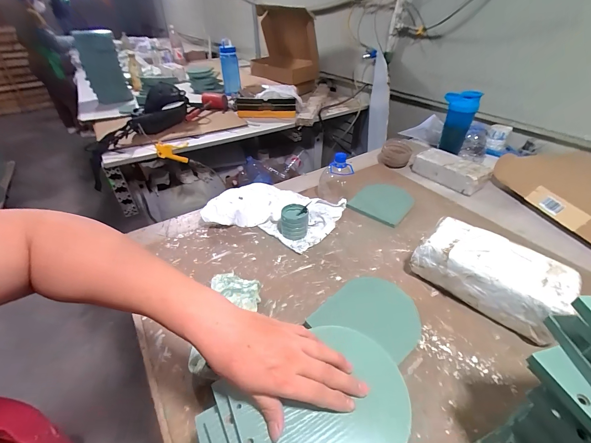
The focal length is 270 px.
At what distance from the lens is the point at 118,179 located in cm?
114.7

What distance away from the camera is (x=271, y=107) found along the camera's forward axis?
4.783 ft

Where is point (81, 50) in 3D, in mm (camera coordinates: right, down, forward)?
(-1261, -1006, 1613)

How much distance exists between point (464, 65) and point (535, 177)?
0.695 m

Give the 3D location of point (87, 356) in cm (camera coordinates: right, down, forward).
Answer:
(-112.6, 73.3, 148.5)

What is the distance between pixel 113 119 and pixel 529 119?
6.824ft

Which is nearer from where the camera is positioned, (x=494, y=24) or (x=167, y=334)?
(x=167, y=334)

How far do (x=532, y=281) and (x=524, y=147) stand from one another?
0.830 m

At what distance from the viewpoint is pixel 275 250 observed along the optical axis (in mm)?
639

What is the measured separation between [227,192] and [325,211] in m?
0.271

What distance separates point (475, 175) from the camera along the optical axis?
31.87 inches

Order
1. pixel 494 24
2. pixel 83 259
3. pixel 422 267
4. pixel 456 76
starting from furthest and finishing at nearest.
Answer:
pixel 456 76 → pixel 494 24 → pixel 422 267 → pixel 83 259

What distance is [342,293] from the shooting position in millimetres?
538

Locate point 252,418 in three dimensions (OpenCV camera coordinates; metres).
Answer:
(-0.041, 0.190, 0.265)

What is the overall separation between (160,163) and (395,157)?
213.1cm

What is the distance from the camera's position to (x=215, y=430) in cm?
27.7

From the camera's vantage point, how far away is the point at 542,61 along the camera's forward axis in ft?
3.703

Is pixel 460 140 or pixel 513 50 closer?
pixel 460 140

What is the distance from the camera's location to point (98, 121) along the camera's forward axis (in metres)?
1.470

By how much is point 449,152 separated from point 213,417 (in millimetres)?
1029

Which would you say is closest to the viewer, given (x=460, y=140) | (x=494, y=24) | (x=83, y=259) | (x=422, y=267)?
(x=83, y=259)

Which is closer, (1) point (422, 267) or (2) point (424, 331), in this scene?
(2) point (424, 331)

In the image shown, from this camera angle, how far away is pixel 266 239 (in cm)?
66.9
